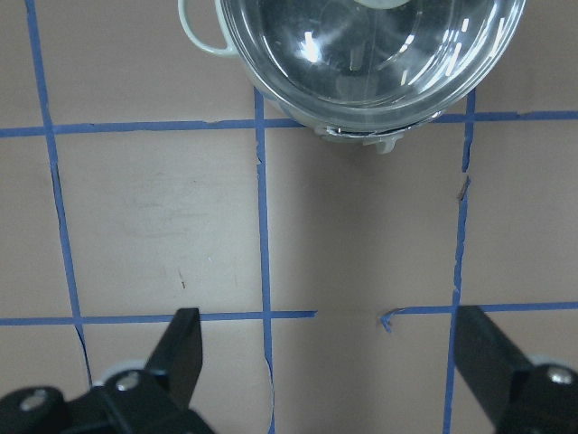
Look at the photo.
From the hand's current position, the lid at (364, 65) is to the right.
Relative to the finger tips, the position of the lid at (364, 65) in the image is higher.
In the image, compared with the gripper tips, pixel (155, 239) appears higher.
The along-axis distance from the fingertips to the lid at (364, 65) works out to 29.7 centimeters.
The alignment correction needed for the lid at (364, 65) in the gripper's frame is 5.0 centimeters right and 13.1 centimeters up.
